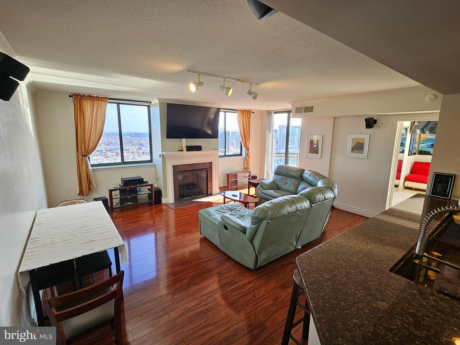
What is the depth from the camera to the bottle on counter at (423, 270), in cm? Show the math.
Opposite edges: (425, 257), (420, 282)
Physical span parallel to the image plane ≈ 15.1 cm
Span in pixels = sqrt((425 - 420)^2 + (282 - 257)^2) = 25 px
Focal length ≈ 210 px
Distance = focal length * physical span / span in pixels = 210 * 15.1 / 25 = 126.8 cm
